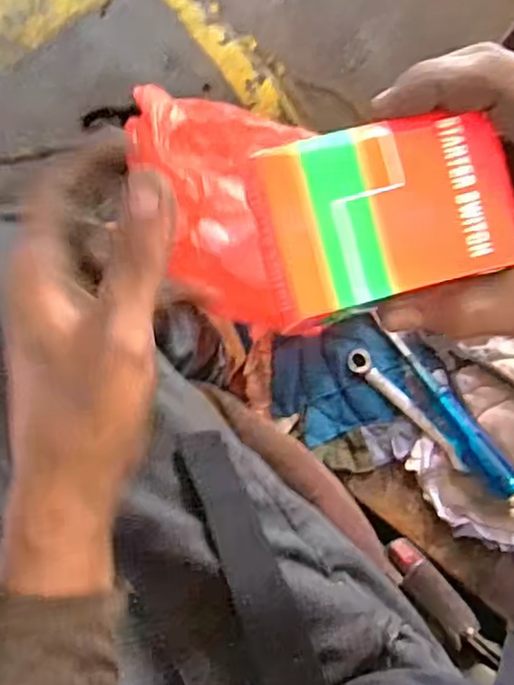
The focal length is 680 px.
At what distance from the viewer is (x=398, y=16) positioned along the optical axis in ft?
3.115

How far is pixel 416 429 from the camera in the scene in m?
0.592

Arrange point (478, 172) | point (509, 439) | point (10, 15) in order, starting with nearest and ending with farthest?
point (478, 172)
point (509, 439)
point (10, 15)

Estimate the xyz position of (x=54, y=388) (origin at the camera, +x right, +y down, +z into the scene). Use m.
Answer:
(-0.076, 0.018, 0.260)

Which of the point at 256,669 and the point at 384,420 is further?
the point at 384,420

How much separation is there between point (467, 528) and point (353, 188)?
42.2 centimetres

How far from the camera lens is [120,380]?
253mm

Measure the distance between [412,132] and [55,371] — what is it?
6.29 inches

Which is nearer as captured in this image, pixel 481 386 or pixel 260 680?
pixel 260 680

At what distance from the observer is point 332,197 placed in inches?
9.68

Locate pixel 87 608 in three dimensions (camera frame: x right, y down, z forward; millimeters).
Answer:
(-70, 111, 283)

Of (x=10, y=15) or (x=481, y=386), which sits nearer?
(x=481, y=386)

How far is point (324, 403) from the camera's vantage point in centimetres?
60.0

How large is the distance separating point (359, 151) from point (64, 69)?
0.689 metres

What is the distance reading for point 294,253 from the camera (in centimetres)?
24.5

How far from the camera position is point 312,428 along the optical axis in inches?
23.51

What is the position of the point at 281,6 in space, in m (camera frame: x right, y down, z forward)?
(0.035, -0.465, 0.947)

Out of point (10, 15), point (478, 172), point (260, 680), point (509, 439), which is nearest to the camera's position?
point (478, 172)

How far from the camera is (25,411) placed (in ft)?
0.899

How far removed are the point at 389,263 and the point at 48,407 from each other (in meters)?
0.140

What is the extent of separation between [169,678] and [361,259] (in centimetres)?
25.8

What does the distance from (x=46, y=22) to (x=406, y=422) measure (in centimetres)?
65.6

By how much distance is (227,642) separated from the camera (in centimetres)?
36.1
